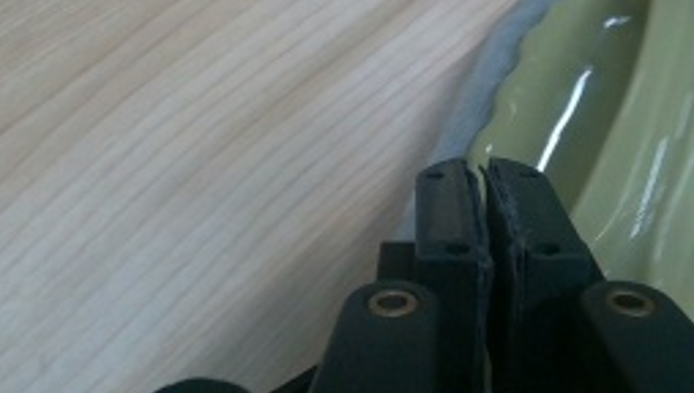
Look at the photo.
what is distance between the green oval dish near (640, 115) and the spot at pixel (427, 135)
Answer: 0.06 m
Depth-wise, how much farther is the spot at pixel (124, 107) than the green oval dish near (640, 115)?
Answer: 0.05 m
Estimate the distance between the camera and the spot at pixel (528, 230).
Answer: 0.08 m
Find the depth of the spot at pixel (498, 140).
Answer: 0.13 m
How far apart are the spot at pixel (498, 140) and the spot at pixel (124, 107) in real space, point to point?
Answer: 0.10 m
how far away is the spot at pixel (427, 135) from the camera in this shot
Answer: 0.16 m
